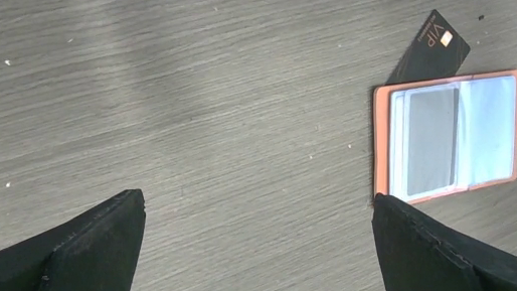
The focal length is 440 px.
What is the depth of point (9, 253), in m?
0.088
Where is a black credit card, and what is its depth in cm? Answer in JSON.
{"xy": [432, 60], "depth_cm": 35.8}
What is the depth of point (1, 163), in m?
0.258
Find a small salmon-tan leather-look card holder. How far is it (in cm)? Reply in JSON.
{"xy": [452, 122], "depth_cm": 36.9}
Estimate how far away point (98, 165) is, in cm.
27.9
